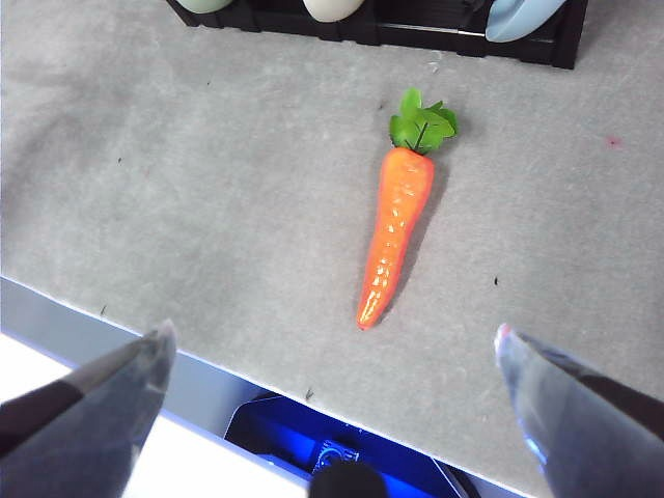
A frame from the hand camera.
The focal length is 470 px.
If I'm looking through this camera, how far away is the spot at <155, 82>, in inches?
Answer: 20.3
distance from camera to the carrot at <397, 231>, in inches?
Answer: 13.8
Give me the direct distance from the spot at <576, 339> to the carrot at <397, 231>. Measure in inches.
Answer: 5.6
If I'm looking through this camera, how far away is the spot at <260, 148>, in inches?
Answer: 17.5
